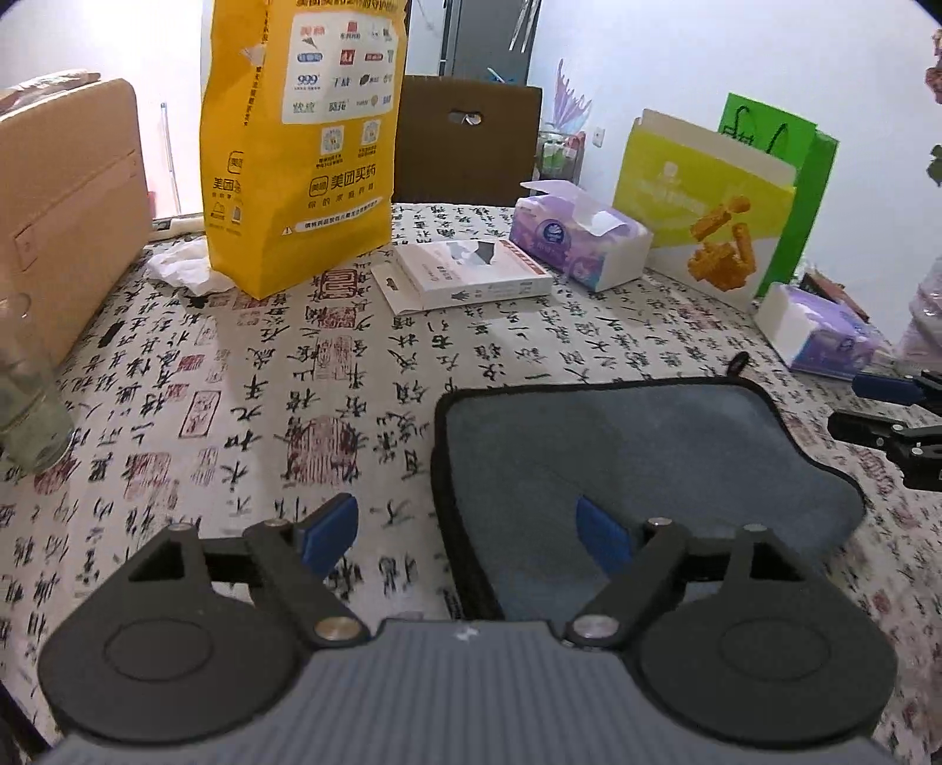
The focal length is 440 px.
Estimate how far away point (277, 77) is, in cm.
24.4
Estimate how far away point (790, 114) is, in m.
0.369
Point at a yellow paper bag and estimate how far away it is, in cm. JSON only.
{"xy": [300, 140], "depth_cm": 28.2}
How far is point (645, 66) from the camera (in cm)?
120.4
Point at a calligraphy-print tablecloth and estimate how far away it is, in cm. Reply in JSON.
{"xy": [247, 388], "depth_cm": 28.4}
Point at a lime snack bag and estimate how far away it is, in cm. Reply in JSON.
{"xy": [706, 206], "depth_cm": 42.0}
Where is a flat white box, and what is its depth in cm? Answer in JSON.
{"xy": [471, 273], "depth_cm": 38.8}
